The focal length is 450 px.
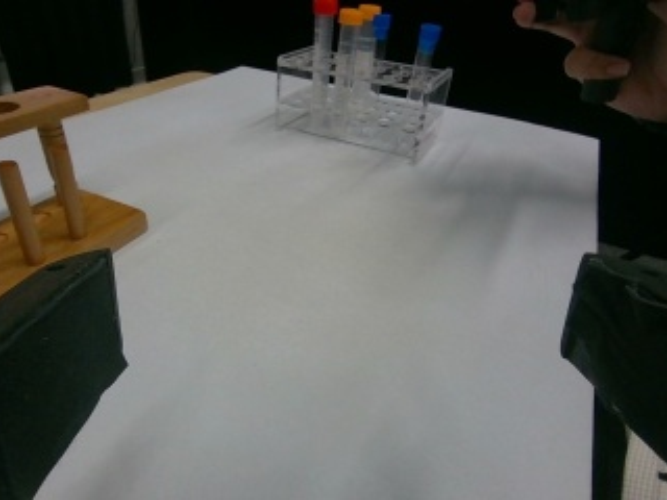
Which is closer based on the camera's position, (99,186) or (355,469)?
(355,469)

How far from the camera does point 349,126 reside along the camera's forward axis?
46.8cm

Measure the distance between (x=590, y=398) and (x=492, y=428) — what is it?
2.18 inches

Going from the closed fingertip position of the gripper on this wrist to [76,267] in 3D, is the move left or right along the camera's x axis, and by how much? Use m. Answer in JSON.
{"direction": "left", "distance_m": 0.044}

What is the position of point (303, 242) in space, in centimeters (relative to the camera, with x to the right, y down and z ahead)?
(-2.1, -0.5, 30.6)

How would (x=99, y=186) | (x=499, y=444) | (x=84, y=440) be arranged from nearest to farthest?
(x=84, y=440)
(x=499, y=444)
(x=99, y=186)

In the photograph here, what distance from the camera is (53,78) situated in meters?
2.092

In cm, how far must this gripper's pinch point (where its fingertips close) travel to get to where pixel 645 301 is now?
6.2

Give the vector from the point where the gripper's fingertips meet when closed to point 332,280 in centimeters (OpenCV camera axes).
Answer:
(-0.2, 1.1, 16.1)

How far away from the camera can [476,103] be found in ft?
3.340

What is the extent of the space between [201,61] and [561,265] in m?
1.376

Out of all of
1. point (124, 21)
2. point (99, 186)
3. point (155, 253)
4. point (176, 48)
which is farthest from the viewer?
point (124, 21)

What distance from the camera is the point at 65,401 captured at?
0.219 feet

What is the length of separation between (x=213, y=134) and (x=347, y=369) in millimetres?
321

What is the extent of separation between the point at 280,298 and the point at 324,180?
161mm

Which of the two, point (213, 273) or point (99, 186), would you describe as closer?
point (213, 273)

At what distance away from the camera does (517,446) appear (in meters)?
0.195

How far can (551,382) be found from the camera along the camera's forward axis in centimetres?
22.7

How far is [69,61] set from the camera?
2.138m

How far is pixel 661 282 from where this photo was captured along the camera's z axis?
77 millimetres

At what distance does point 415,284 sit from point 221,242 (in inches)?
5.01

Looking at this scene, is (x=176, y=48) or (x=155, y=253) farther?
(x=176, y=48)

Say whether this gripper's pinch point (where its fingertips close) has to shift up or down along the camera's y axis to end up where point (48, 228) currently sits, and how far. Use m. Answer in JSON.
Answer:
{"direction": "up", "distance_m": 0.021}

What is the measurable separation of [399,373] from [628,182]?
1147 mm

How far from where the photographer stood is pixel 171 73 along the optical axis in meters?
1.466

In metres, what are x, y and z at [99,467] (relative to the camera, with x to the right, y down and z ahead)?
(-0.089, 0.083, 0.164)

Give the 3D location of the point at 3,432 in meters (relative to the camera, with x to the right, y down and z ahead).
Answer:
(-0.042, 0.023, 0.053)
